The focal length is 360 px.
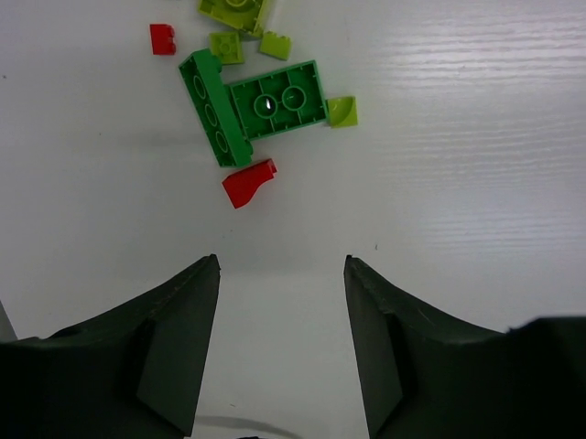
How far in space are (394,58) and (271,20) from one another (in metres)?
0.072

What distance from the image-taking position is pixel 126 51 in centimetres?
21.1

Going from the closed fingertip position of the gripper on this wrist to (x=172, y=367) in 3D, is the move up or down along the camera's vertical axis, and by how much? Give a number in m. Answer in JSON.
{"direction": "down", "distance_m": 0.020}

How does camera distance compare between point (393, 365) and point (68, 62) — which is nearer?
point (393, 365)

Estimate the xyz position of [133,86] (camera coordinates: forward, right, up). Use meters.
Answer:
(0.218, -0.100, 0.082)

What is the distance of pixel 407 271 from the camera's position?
0.249 metres

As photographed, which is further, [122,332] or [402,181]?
[402,181]

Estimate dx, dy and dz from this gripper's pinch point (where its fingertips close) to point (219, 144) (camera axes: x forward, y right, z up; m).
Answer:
(0.064, -0.039, 0.064)

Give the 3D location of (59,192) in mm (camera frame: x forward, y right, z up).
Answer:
(250, -166, 19)

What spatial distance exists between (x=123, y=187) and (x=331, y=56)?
161 millimetres

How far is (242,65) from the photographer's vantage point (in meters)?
0.207

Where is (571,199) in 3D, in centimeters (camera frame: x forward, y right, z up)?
(22.0, 17.1, 1.2)

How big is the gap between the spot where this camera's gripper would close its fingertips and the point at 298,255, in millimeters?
104

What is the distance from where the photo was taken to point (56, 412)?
0.178ft

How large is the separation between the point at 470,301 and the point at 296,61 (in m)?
0.200

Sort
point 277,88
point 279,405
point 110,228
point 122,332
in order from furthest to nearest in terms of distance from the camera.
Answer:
point 279,405, point 110,228, point 277,88, point 122,332

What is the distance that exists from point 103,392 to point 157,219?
0.667 feet

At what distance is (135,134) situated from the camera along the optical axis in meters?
0.229

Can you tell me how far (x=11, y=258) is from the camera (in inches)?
10.85

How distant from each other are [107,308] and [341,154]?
0.221 metres

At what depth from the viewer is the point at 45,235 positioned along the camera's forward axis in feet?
0.868

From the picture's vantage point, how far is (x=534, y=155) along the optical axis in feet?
0.698

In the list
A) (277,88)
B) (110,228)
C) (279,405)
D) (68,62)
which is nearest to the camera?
(277,88)

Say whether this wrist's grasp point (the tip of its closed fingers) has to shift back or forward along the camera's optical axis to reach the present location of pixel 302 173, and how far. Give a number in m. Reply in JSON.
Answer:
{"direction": "forward", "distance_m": 0.080}

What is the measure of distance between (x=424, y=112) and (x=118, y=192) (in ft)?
0.675

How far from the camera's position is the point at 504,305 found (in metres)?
0.253
